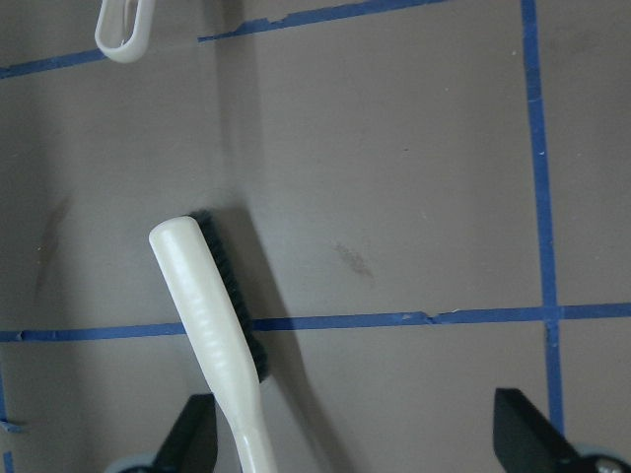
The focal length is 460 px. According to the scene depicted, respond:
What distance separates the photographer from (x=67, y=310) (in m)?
0.395

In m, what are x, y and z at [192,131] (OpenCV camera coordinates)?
(-0.103, -0.081, 0.363)

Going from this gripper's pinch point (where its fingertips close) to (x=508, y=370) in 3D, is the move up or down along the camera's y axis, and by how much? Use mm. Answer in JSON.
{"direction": "down", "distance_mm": 38}

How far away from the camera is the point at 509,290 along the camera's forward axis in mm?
324

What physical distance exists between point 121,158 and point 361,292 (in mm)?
225

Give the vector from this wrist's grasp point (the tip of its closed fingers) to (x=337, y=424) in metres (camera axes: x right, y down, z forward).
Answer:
(0.002, 0.088, 0.194)

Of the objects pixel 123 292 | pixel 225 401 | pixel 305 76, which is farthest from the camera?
pixel 123 292

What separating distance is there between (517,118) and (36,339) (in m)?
0.435

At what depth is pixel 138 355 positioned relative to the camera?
1.259ft

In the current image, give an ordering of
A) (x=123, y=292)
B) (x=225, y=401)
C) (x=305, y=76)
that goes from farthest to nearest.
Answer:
(x=123, y=292) > (x=305, y=76) > (x=225, y=401)

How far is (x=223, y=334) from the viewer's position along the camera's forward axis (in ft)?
1.022

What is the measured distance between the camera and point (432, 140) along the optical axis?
12.91 inches

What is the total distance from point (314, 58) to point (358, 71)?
0.035 m

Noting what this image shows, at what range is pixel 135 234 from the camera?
14.90 inches

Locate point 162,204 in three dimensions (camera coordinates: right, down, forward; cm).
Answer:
(-13.0, -2.4, 37.2)

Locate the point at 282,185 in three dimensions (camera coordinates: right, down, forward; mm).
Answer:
(-30, -37, 351)

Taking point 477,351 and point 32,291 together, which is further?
point 32,291

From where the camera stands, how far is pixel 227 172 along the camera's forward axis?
35.9 centimetres

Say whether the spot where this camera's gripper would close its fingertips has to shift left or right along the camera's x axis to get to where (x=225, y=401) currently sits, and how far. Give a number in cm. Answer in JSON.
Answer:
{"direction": "left", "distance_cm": 7.7}

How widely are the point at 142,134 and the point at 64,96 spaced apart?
0.081m

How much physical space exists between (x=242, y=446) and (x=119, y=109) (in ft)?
0.916

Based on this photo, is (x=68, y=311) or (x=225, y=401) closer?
(x=225, y=401)

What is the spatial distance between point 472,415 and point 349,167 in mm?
204

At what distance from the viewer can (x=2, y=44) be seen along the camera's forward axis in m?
0.394

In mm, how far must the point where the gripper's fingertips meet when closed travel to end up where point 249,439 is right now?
177

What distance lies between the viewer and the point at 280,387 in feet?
1.184
